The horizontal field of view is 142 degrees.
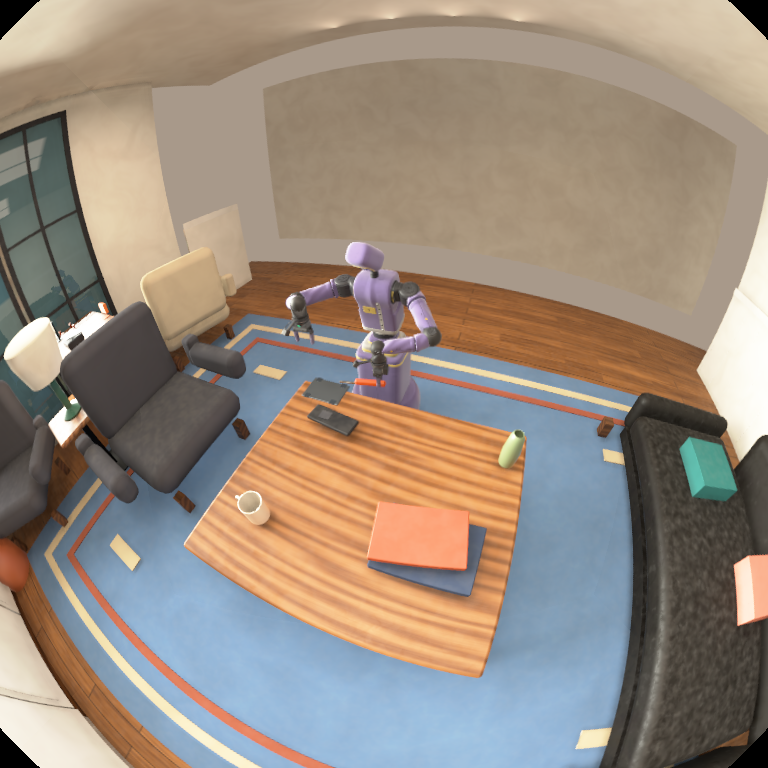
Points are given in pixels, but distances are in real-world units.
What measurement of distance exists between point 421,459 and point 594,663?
53.08 inches

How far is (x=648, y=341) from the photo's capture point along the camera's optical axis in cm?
272.7

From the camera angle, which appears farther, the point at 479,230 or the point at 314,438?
the point at 479,230

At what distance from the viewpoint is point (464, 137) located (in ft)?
11.171

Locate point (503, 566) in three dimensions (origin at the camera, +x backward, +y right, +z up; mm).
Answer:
(-853, 395, -603)

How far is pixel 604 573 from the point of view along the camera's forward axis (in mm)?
1102

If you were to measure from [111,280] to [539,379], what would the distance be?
3943 millimetres

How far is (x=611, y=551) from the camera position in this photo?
46.57 inches

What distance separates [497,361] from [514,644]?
201.2 cm

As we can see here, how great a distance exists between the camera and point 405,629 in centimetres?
72.1

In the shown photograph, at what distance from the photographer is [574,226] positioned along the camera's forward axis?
363.5 cm

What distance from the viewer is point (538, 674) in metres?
0.800

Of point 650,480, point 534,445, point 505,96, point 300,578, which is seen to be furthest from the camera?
point 505,96

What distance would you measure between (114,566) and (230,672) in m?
0.946

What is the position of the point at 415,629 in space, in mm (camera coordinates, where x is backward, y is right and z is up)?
(-720, 94, -729)

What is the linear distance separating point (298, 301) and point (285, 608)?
1.101 metres

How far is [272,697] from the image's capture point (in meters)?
0.764

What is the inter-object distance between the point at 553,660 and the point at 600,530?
758 millimetres

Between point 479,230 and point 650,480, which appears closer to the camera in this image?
point 650,480

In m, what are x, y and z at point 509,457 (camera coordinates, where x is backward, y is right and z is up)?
(-1.072, 0.468, -0.274)

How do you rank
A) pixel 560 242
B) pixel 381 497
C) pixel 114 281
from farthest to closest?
pixel 560 242, pixel 114 281, pixel 381 497

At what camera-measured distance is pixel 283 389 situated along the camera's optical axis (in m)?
2.200
